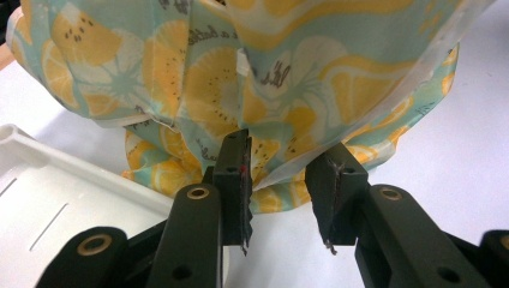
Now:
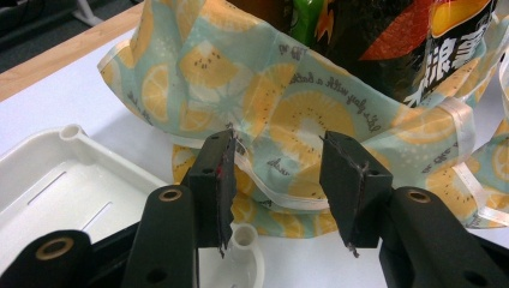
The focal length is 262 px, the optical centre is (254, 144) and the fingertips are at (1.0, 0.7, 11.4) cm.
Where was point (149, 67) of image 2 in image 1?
[42, 43]
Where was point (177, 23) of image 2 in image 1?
out of view
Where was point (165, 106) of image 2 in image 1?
[71, 89]
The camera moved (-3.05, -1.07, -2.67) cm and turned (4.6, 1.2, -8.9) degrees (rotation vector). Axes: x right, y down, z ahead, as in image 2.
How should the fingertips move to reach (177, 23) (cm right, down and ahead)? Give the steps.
In image 1: out of view, so can't triangulate
Estimated depth ≈ 14.0 cm
Right of the camera = (x - centre x) · depth / focal length = (177 - 254) · 14.0 / 262 = -4.1 cm
Down from the camera = (y - centre y) · depth / focal length = (23 - 144) · 14.0 / 262 = -6.5 cm
Offset = (right, down, depth) - fingertips = (-4.1, -6.5, 14.0) - (1.0, 0.7, 11.4) = (-5.1, -7.2, 2.6) cm
Is that point where the fingertips would close? no
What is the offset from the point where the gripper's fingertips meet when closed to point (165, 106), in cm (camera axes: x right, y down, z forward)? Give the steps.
In image 1: (71, 89)
Lens distortion: small
Corrected for the turn = (71, 89) rotated by (-4.6, -1.2, 8.9) degrees = (75, 82)
Parallax in x = 75 - 165 = -90 px
Pixels from centre = 75 - 254 = -179 px
Depth = (focal length · move right - pixels from centre · move ahead) / parallax = (262 · (-3.05) - (-179) · (-2.67)) / (-90) = (-799.1 - 477.93) / (-90) = -1277.03 / (-90) = 14.2 cm
Right of the camera = (x - centre x) · depth / focal length = (165 - 254) · 14.2 / 262 = -4.8 cm
Down from the camera = (y - centre y) · depth / focal length = (106 - 144) · 14.2 / 262 = -2.1 cm
Offset = (right, down, depth) - fingertips = (-4.8, -2.1, 14.2) - (1.0, 0.7, 11.4) = (-5.8, -2.8, 2.8) cm
Is that point where the fingertips would close? no
